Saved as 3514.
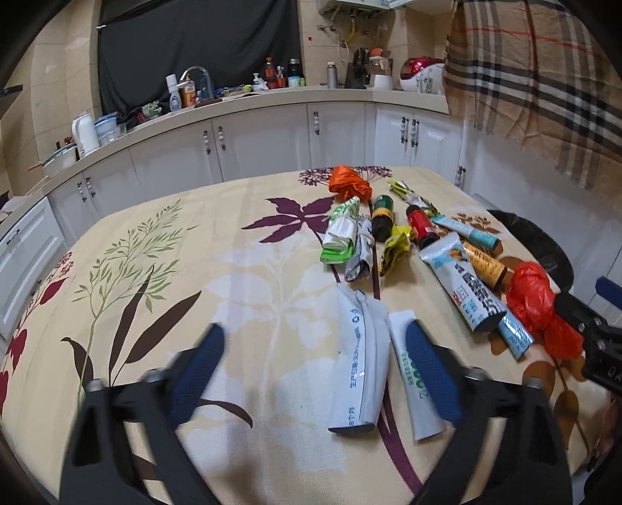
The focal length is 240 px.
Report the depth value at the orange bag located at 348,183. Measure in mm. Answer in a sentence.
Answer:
The camera sees the orange bag located at 348,183 at a depth of 292 mm.
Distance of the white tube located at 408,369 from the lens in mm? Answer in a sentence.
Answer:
The white tube located at 408,369 appears at a camera distance of 124 mm.
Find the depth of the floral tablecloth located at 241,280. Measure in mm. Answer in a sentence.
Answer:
The camera sees the floral tablecloth located at 241,280 at a depth of 205 mm.
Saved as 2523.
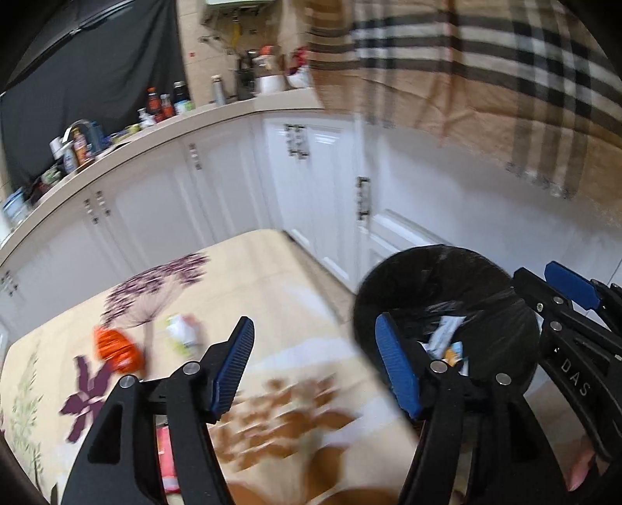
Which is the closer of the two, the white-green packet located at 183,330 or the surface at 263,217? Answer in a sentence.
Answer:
In this photo, of the white-green packet located at 183,330 and the surface at 263,217, the one closer to the camera is the white-green packet located at 183,330.
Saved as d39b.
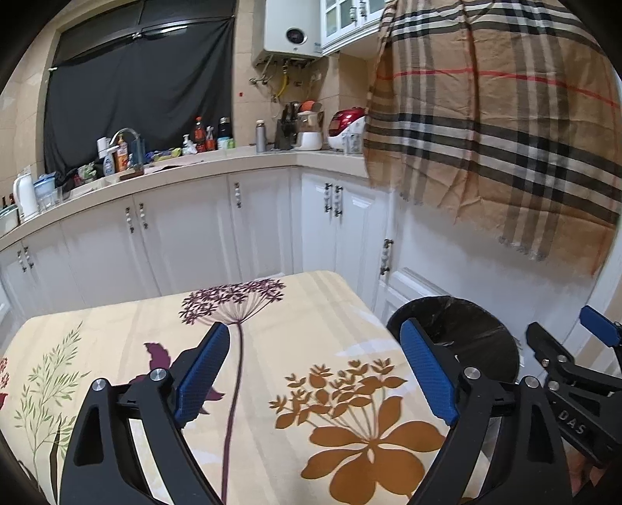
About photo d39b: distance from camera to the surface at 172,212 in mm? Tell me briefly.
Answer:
The depth of the surface at 172,212 is 877 mm.
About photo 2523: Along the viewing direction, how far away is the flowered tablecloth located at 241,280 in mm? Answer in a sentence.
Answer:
The camera is separated from the flowered tablecloth located at 241,280 by 235 mm.
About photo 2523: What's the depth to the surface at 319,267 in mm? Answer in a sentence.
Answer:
The camera is separated from the surface at 319,267 by 1100 mm.
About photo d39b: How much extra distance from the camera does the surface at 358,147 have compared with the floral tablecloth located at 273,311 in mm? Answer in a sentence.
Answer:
The extra depth of the surface at 358,147 over the floral tablecloth located at 273,311 is 579 mm.
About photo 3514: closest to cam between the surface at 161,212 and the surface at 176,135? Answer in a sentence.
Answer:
Out of the surface at 161,212 and the surface at 176,135, closest to the camera is the surface at 161,212.
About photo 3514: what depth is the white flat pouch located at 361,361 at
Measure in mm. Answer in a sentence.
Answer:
Judging by eye, the white flat pouch located at 361,361 is 111 mm from the camera.
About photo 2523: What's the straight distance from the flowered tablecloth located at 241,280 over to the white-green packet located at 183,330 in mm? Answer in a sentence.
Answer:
The estimated distance from the white-green packet located at 183,330 to the flowered tablecloth located at 241,280 is 82 mm.
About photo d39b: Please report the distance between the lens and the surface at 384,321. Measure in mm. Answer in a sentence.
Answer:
Looking through the camera, the surface at 384,321 is about 790 mm away.
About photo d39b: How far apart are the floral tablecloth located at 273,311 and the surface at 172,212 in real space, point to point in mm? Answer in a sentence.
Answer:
The segment joining the floral tablecloth located at 273,311 and the surface at 172,212 has a length of 830 mm.
